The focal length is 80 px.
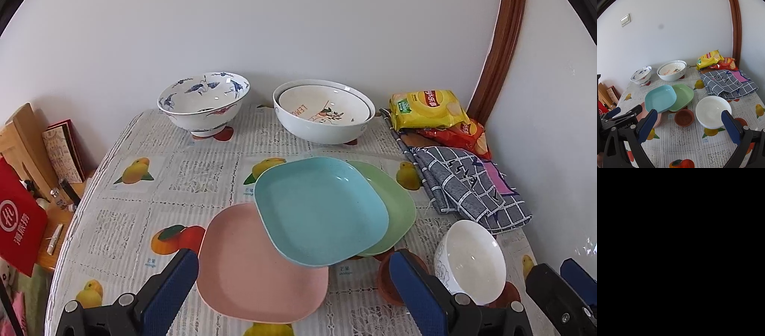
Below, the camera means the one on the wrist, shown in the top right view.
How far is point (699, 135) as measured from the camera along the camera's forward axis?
0.229m

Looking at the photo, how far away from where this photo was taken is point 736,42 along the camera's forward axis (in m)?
0.461

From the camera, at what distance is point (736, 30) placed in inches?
15.75

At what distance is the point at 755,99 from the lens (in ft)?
0.844

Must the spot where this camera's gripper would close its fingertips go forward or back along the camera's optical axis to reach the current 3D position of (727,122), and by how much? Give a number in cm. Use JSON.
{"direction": "back", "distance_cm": 4.7}

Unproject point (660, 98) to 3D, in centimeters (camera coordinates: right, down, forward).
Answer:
(-10.1, 6.6, 36.5)

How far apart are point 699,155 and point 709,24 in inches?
28.66

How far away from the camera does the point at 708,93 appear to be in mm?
341

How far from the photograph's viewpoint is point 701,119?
0.761 feet

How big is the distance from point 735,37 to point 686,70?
49.1cm

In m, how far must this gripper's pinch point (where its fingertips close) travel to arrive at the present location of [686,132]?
0.180

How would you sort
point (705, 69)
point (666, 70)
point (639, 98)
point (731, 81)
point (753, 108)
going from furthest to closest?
1. point (666, 70)
2. point (705, 69)
3. point (639, 98)
4. point (731, 81)
5. point (753, 108)

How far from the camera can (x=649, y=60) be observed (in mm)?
589

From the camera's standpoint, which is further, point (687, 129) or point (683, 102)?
point (683, 102)

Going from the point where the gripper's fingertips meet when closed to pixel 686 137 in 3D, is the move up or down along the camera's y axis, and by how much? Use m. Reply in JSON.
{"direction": "down", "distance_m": 0.145}

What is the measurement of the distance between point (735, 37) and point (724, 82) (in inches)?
16.92

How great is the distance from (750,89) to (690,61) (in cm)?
46.9

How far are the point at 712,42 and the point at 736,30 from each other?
9.61 inches

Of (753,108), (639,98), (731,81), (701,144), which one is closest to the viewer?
(701,144)

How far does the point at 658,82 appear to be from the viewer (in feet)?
1.722

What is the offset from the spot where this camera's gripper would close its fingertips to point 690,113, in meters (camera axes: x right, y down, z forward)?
(0.020, 0.065, 0.154)

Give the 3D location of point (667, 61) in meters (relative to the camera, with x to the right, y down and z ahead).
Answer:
(-0.104, -0.178, 0.605)

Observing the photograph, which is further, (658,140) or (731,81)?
(731,81)

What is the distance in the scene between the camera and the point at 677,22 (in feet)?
1.413

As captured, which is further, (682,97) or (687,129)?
(682,97)

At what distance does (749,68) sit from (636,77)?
0.881m

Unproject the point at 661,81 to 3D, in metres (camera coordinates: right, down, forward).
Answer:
(-0.130, -0.016, 0.525)
